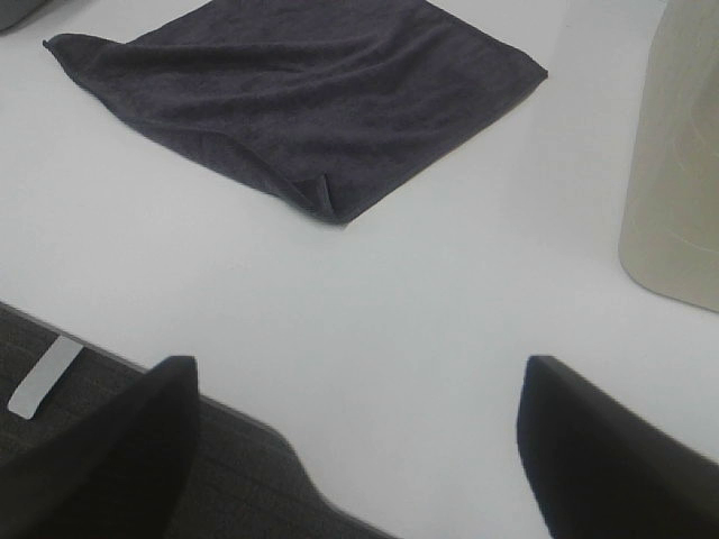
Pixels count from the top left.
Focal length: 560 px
How far does point column 628, row 361 sit from point column 133, row 122?
A. 3003 millimeters
B. 426 millimeters
C. 1566 millimeters
D. 817 millimeters
B
What's the z-distance of point column 590, row 371 from the camera?
A. 366 millimeters
B. 541 millimeters
A
Which is the more distant of point column 133, row 122 and point column 352, row 469?
A. point column 352, row 469
B. point column 133, row 122
B
i need the depth for point column 676, row 224
A. 187 millimeters
B. 342 millimeters
B
